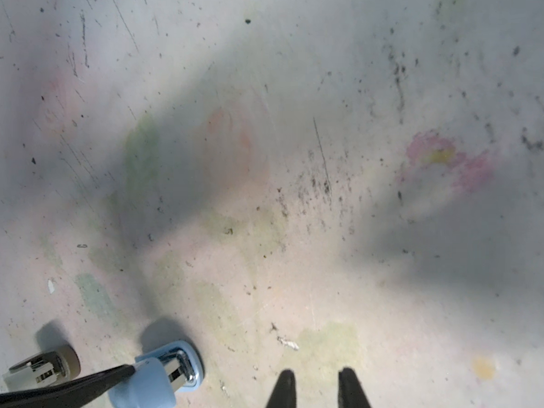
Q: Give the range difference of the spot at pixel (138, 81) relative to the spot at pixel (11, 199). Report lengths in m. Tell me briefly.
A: Depth difference is -0.115 meters.
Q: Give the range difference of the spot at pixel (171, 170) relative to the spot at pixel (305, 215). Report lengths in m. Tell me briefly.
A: Depth difference is 0.043 meters.
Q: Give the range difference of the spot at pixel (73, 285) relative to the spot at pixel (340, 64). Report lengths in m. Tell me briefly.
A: Depth difference is 0.148 meters.
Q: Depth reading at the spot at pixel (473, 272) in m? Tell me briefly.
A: Somewhere near 0.096 meters.
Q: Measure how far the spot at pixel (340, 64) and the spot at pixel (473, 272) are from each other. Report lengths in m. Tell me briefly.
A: Around 0.082 meters, point to point.
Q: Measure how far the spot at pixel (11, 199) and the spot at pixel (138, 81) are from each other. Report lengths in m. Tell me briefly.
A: The distance is about 0.194 meters.
